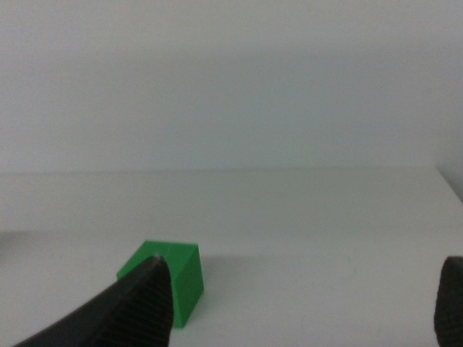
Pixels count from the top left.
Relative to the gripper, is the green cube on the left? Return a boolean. True
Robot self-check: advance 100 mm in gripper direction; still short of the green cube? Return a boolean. True
